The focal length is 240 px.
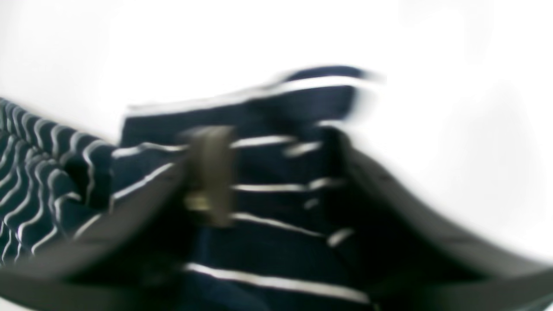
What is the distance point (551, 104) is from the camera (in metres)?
0.101

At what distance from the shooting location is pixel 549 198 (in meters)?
0.100

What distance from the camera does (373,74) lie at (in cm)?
12.7

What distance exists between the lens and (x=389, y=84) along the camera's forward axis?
4.88 inches

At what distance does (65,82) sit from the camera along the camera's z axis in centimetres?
22.3

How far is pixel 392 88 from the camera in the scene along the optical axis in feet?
0.405

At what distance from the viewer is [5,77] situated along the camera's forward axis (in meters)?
0.262

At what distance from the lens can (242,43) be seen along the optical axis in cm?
15.6
